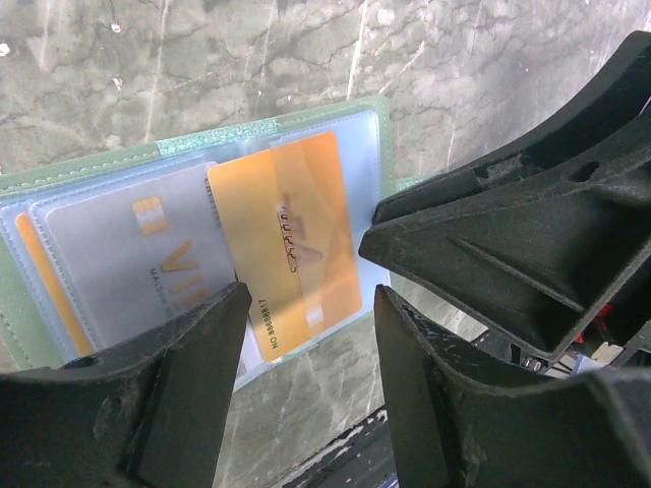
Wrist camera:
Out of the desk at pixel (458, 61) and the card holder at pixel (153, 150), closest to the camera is the card holder.
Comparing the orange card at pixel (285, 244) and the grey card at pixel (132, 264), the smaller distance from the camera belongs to the grey card.
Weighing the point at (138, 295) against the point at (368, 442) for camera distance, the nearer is the point at (138, 295).
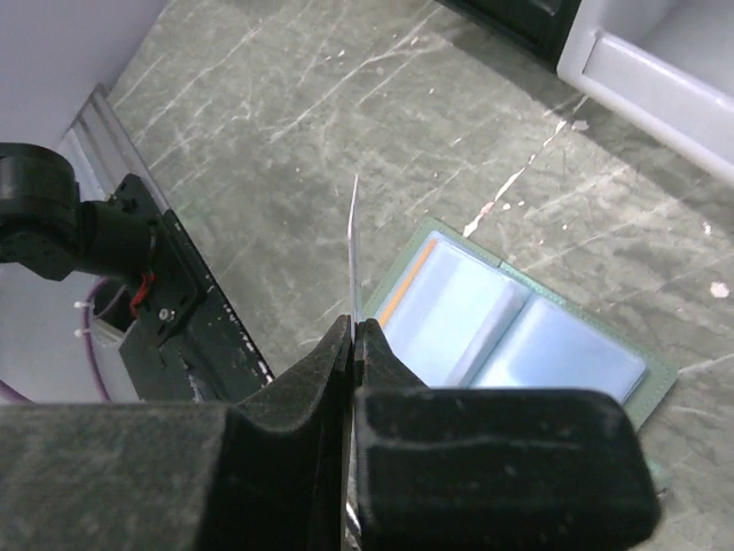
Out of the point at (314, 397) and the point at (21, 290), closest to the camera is the point at (314, 397).
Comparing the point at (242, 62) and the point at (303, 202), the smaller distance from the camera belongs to the point at (303, 202).
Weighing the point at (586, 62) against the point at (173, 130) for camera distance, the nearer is the point at (586, 62).
